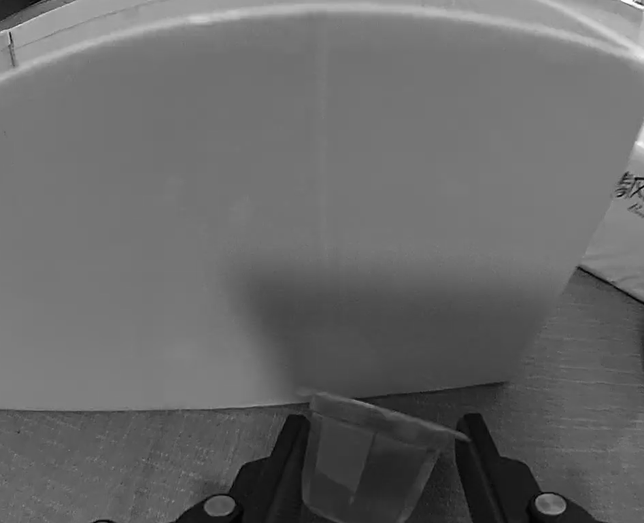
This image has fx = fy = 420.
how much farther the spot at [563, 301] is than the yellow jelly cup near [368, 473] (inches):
2.6
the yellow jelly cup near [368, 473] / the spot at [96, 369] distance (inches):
3.3
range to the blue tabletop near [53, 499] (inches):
4.2
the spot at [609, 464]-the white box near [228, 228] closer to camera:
white box near [228, 228]
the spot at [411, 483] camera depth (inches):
3.7
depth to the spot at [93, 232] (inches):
2.9
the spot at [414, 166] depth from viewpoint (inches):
2.8
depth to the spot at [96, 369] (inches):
4.3
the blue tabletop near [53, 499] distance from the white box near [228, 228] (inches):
4.7
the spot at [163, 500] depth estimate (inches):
4.3
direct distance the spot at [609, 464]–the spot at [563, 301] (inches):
3.0
